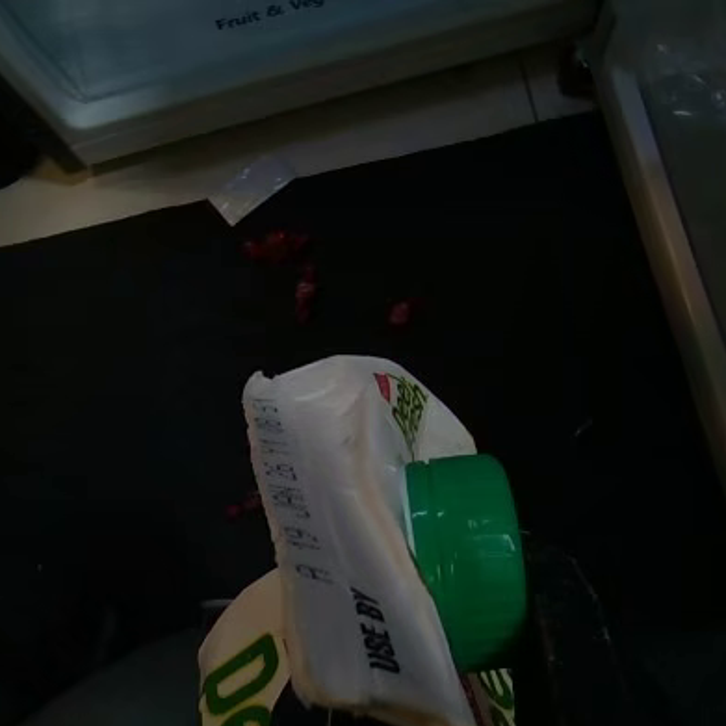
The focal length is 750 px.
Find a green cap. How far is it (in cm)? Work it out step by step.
Position in the image: (468, 556)
Endpoints: (453, 457), (486, 668)
Size in pixels = √((486 − 453)² + (668 − 457)²) = 214 px
Real size ≈ 2.5 cm
Distance = focal length × real size ÷ size in pixels = 750 × 2.5 ÷ 214 = 8.8 cm
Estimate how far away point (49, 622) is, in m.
0.661
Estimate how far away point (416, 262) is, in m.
0.653
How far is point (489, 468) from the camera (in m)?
0.091
